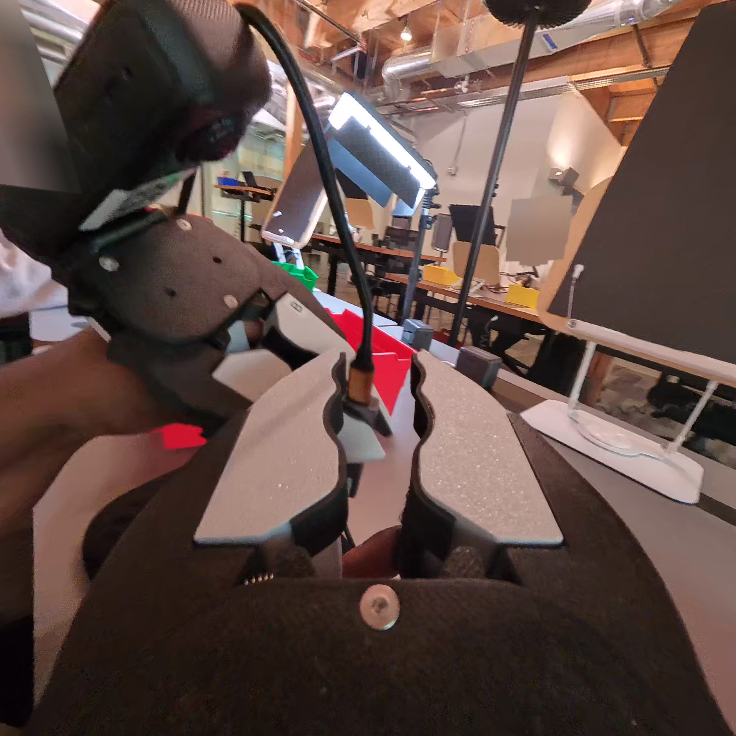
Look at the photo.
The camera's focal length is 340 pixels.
(1) Is the distance from the camera to the surface at 4,331 smaller than the distance from the camera to the black panel @ 671,192?
(A) Yes
(B) No
Solution: B
(2) depth of the plug shell @ 360,383
(A) 0.153 m
(B) 0.316 m
Solution: A
(3) What distance is the surface at 271,357 from the camera at?
(A) 0.107 m
(B) 0.153 m
Solution: B
(4) By what amount is the surface at 395,58 deeper than the surface at 380,347?
(A) 1.615 m
(B) 3.378 m
Solution: B
(5) depth of the surface at 715,519
(A) 0.659 m
(B) 0.367 m
(C) 1.181 m
Solution: B
